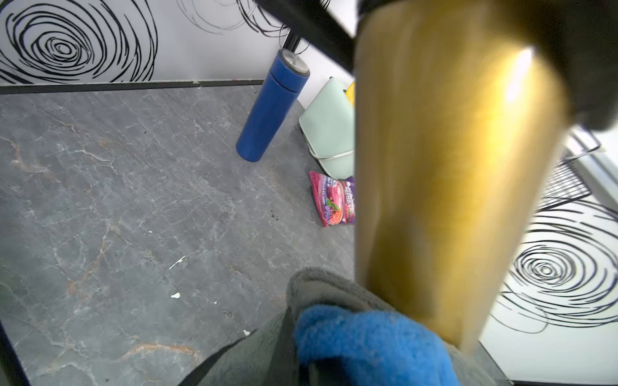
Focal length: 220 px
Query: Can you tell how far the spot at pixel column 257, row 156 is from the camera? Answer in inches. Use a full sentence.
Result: Looking through the camera, the spot at pixel column 257, row 156 is about 19 inches away.
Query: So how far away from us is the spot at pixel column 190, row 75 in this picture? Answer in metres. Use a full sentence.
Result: The spot at pixel column 190, row 75 is at a depth of 0.57 metres.
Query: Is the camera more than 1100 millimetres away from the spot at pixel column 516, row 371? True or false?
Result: False.
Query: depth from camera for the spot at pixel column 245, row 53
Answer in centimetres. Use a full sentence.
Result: From the lens, the spot at pixel column 245, row 53 is about 63 centimetres away.
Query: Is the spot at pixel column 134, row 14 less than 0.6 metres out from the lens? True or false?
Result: True.
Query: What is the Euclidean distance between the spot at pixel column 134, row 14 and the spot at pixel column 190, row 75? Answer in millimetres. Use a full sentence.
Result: The Euclidean distance from the spot at pixel column 134, row 14 to the spot at pixel column 190, row 75 measures 173 millimetres.
